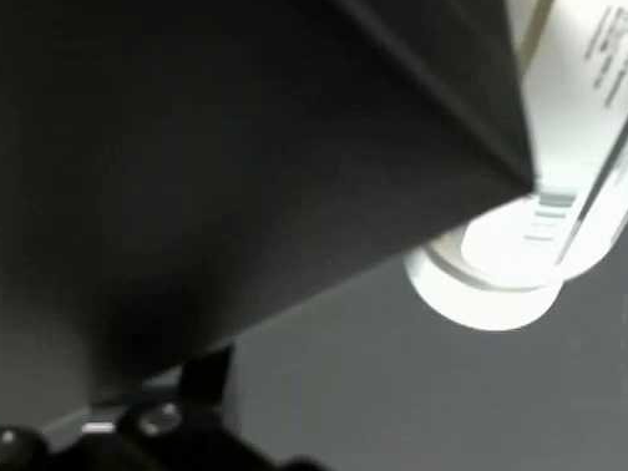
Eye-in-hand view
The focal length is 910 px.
**Tell me the distance from the viewpoint to the white bottle seen at (608,74).**
15.3 centimetres.

**Please report the distance between the lens and pixel (137,300).**
11.4 centimetres.

**which is deeper pixel (141,378) or pixel (187,49)**
Pixel (141,378).

**Along the viewing direction, how far away is pixel (40,49)?**
8.2 centimetres.

**Please determine how far apart pixel (40,49) and the white bottle seen at (608,74) are.**
10.3 centimetres.

